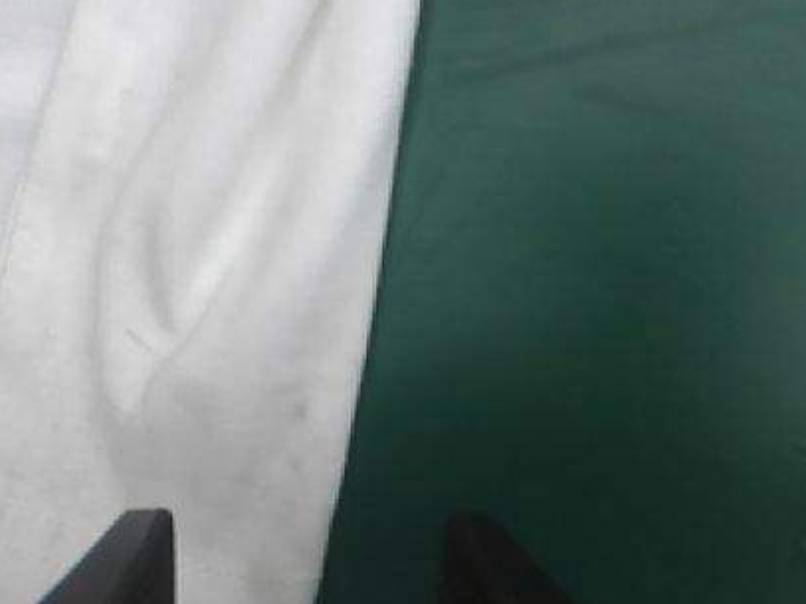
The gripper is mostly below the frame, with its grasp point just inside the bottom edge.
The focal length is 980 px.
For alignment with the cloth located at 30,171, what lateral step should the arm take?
Left 5 centimetres
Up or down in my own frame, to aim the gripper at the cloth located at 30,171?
Up
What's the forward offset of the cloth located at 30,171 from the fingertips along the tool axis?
~6 centimetres
